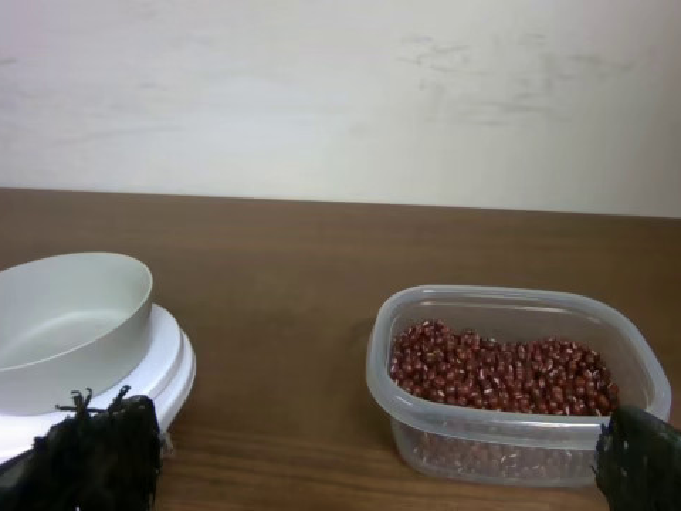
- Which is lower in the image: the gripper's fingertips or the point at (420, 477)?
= the point at (420, 477)
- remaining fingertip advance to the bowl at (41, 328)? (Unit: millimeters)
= 195
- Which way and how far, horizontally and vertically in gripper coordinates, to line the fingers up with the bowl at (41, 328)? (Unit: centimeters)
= left: 24.2, then down: 10.8
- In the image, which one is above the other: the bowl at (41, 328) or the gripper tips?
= the bowl at (41, 328)
